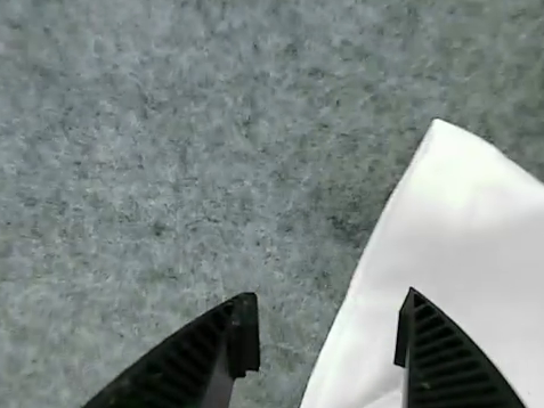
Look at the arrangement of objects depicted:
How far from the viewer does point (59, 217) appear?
0.482 ft

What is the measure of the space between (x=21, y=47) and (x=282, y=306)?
0.10 meters

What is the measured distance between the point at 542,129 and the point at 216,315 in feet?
0.33

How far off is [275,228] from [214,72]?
0.151 ft

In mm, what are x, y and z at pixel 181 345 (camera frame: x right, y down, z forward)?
(-19, 30, 109)

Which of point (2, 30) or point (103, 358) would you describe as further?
point (103, 358)

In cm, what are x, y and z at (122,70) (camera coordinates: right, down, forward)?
(-3.9, -3.5, 13.7)

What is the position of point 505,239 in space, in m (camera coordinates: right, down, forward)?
(0.067, 0.010, 0.149)

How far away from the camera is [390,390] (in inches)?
6.03

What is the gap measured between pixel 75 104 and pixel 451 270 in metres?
0.12

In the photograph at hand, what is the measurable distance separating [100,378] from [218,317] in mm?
64

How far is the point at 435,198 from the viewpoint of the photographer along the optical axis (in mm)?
146

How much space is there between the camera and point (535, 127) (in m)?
0.14

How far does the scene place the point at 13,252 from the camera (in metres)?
0.15

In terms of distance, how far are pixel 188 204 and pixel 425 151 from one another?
0.222 feet

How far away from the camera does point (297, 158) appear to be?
0.472ft

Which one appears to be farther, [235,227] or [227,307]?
[235,227]

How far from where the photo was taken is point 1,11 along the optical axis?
0.13m

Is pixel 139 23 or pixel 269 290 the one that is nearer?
pixel 139 23

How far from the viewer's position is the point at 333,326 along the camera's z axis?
155 millimetres

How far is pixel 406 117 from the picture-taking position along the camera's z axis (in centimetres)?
14.2
